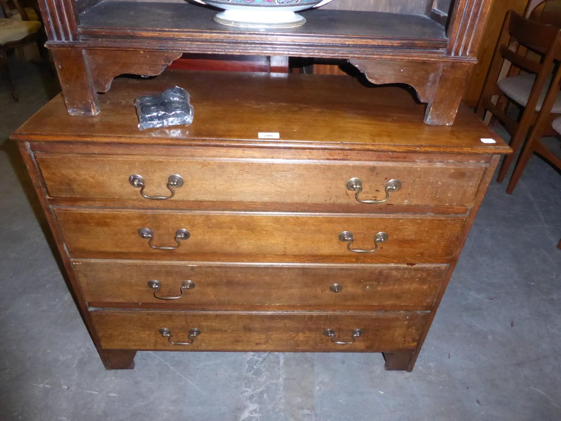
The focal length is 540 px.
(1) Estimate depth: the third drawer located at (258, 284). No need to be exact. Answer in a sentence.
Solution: The depth is 51 inches.
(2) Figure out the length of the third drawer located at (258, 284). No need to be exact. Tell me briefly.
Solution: Somewhere around 34 inches.
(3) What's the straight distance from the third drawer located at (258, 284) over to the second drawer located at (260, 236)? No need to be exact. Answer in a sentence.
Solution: They're about 6 inches apart.
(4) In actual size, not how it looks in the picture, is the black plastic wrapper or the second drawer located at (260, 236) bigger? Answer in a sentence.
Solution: That would be the second drawer.
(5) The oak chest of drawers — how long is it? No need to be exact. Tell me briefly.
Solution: Best guess, 37 inches.
